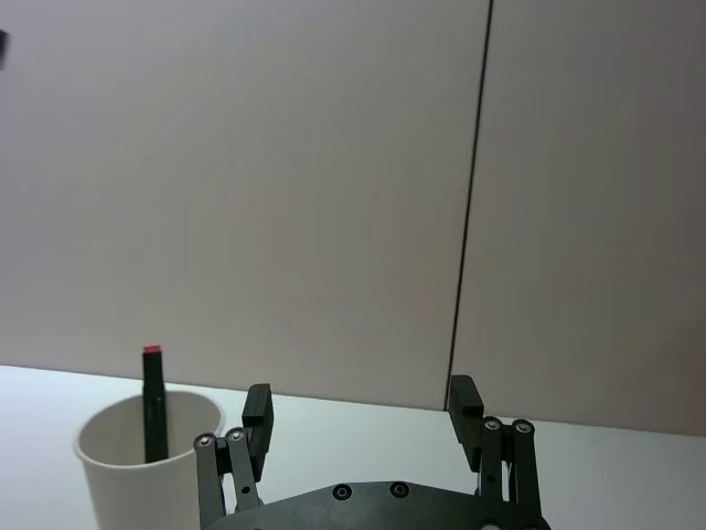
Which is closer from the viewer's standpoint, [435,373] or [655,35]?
[655,35]

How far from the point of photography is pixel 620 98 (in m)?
0.411

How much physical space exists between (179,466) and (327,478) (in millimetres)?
191

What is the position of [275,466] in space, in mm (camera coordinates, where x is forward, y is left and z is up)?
(415, 72, -193)

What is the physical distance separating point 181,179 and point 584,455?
20.75 inches

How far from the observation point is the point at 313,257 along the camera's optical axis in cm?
49.6

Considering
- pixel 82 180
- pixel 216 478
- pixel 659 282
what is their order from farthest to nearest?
pixel 82 180
pixel 659 282
pixel 216 478

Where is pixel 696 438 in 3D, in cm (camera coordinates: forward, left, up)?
(48.3, -38.9, -19.4)

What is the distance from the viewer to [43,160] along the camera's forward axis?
0.496 m

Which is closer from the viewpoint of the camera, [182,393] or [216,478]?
[216,478]

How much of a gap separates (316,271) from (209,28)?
0.912ft

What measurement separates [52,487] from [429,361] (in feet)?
1.266

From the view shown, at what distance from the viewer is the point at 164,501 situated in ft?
0.823

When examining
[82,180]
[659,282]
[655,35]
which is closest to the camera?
[655,35]

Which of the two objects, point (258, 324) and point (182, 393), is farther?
point (258, 324)

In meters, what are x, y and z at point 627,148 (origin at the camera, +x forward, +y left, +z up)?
(0.421, -0.271, 0.115)

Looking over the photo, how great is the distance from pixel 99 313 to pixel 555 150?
22.09 inches

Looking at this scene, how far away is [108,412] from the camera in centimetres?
29.5

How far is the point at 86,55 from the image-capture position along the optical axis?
18.20 inches

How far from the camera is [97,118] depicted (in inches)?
18.87

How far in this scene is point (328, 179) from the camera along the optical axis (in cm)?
47.1

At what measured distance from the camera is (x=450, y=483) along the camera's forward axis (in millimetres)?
405

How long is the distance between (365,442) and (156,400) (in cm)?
23.5
